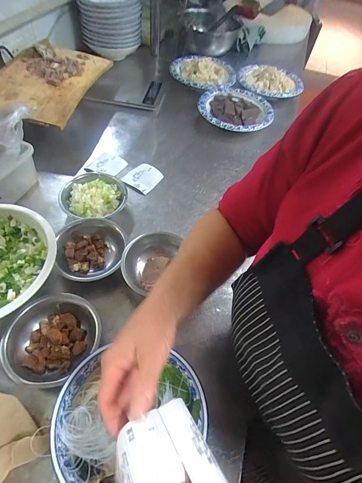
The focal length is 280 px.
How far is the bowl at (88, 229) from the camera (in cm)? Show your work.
Endpoints: (56, 243), (127, 243)
Actual span ≈ 12.9 cm
Span in the image = 127 - 56 = 71 px
Depth = focal length × actual span / span in the image = 280 × 12.9 / 71 = 50.9 cm
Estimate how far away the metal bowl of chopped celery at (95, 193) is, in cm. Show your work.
Endpoints: (58, 196), (127, 195)
Actual span ≈ 14.5 cm
Span in the image = √((127 - 58)² + (196 - 195)²) = 69 px
Depth = focal length × actual span / span in the image = 280 × 14.5 / 69 = 58.8 cm
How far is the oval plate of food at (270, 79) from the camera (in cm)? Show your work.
Endpoints: (239, 71), (301, 93)
Actual span ≈ 22.0 cm
Span in the image = √((301 - 239)² + (93 - 71)²) = 66 px
Depth = focal length × actual span / span in the image = 280 × 22.0 / 66 = 93.3 cm
